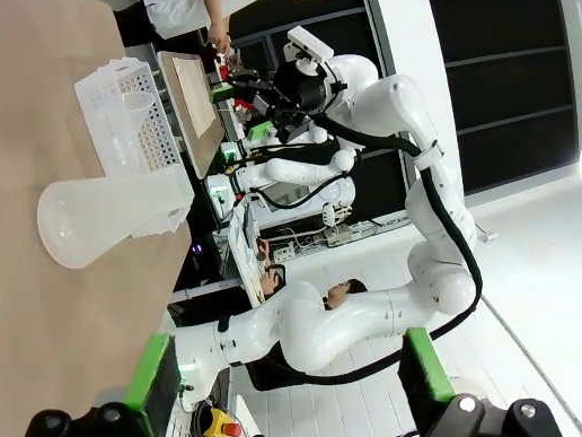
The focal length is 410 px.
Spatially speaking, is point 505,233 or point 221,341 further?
point 505,233

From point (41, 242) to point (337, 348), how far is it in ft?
1.995

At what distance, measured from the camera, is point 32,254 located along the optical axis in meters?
0.362

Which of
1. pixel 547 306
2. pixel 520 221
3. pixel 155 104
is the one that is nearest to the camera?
pixel 155 104

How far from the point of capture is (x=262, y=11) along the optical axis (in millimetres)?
4114

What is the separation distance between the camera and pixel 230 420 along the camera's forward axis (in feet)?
3.101

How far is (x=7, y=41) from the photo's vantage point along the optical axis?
372 millimetres

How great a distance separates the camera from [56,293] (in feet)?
1.272

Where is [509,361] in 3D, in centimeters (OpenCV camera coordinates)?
(173.4, 112.9, 278.0)

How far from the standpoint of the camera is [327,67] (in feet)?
2.026

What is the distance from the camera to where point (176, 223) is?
2.157 feet

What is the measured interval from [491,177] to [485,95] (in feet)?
3.708

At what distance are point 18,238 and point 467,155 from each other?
17.139 ft

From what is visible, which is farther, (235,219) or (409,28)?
(409,28)

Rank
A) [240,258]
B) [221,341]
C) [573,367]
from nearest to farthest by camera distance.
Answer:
[221,341] → [240,258] → [573,367]

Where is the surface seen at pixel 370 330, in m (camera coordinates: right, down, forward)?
(0.169, 0.237, 0.833)

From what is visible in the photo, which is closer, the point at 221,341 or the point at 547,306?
the point at 221,341

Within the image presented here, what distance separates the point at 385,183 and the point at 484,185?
140.5cm

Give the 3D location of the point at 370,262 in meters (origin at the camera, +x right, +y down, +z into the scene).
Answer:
(0.911, 0.502, 4.597)

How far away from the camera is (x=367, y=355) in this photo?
10.937ft

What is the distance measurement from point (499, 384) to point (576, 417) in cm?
69.1

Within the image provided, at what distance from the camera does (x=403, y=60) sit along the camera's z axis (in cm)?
418.2

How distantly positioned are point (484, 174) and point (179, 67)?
440.1cm
